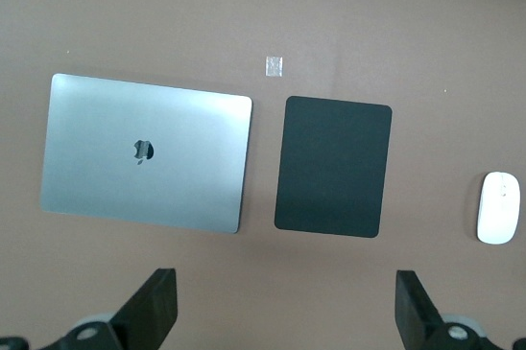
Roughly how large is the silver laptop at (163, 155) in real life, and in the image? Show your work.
Physical span: about 30.5 cm
Endpoints: (46, 141), (245, 165)
Span in pixels = sqrt((245 - 46)^2 + (165 - 141)^2) = 200 px
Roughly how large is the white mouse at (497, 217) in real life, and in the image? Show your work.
Physical span: about 11.2 cm
Endpoints: (494, 244), (504, 173)
Span in pixels = sqrt((504 - 494)^2 + (244 - 173)^2) = 72 px
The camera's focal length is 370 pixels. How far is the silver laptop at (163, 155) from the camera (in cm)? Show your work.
Depth = focal length * physical span / span in pixels = 370 * 30.5 / 200 = 56.4 cm
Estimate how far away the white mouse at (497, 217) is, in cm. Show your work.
Depth = focal length * physical span / span in pixels = 370 * 11.2 / 72 = 57.6 cm
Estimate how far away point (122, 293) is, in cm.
57.8
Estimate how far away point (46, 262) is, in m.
0.57
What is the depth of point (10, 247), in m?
0.57
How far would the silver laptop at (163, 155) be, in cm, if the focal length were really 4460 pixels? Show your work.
Depth = focal length * physical span / span in pixels = 4460 * 30.5 / 200 = 680.1 cm
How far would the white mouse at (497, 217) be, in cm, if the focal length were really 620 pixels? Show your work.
Depth = focal length * physical span / span in pixels = 620 * 11.2 / 72 = 96.4 cm
